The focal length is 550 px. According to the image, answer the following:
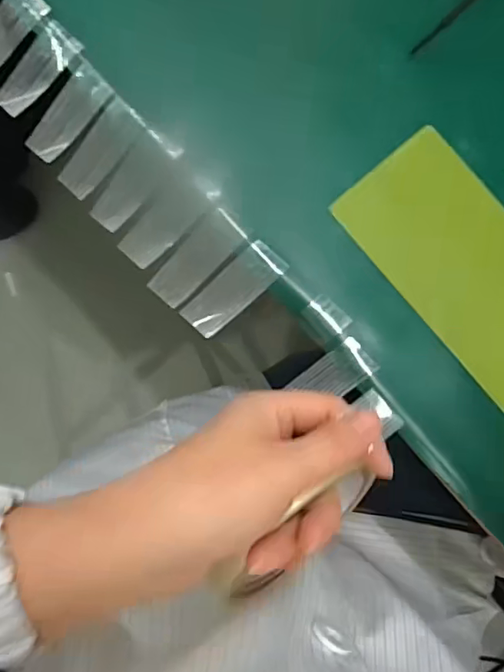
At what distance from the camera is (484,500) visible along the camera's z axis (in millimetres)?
265

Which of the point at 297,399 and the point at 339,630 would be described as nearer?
the point at 297,399

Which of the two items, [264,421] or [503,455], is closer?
[264,421]

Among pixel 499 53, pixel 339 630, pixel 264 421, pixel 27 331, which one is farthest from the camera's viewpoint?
pixel 27 331

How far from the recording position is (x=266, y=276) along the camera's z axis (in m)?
0.27

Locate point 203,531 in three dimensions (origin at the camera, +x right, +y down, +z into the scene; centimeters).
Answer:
(-1.7, 6.8, 18.4)

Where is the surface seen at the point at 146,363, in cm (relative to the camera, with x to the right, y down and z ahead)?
(-19.1, 5.2, 98.4)

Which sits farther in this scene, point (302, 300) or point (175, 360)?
point (175, 360)

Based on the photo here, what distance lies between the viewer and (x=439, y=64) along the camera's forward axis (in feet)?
0.94

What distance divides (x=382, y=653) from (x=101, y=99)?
313 mm

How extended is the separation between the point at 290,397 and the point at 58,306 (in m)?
0.83

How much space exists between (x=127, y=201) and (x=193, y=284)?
52mm

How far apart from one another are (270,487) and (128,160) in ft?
0.57

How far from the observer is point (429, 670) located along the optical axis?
26.5cm

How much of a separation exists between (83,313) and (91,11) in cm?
72.2

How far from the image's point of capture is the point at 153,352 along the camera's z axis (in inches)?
38.94

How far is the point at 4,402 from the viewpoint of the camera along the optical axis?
97.6cm

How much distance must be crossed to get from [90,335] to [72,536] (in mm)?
830

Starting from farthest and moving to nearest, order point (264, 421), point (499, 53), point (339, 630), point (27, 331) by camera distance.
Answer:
1. point (27, 331)
2. point (499, 53)
3. point (339, 630)
4. point (264, 421)

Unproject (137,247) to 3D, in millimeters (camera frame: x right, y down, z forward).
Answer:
(-56, -43, 272)

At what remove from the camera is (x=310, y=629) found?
0.808 feet

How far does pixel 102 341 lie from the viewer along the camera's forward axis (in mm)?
972

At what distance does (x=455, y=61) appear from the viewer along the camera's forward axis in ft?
0.94
